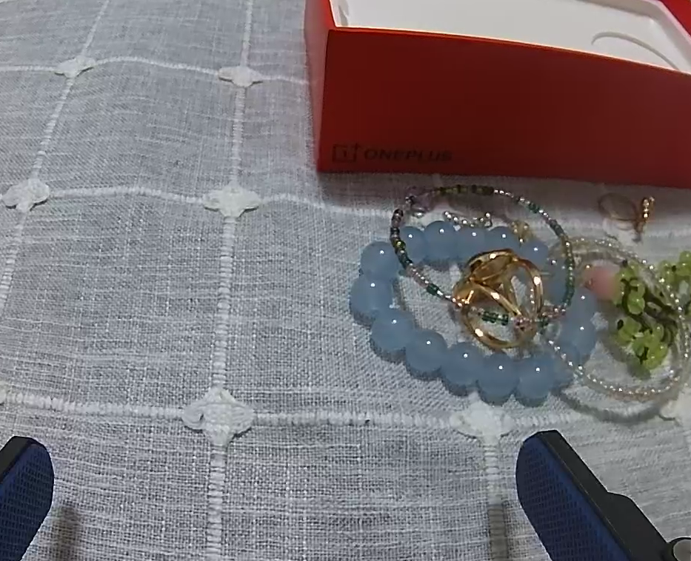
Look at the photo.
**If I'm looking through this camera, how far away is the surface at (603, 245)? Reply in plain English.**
The camera is 169 millimeters from the surface at (603, 245).

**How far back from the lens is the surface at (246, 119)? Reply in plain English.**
Close to 172 millimeters.

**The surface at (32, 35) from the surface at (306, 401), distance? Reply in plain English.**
roughly 196 millimeters

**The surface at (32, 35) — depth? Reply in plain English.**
185 millimeters from the camera.

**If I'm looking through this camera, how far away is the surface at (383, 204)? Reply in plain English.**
163 millimeters or so.

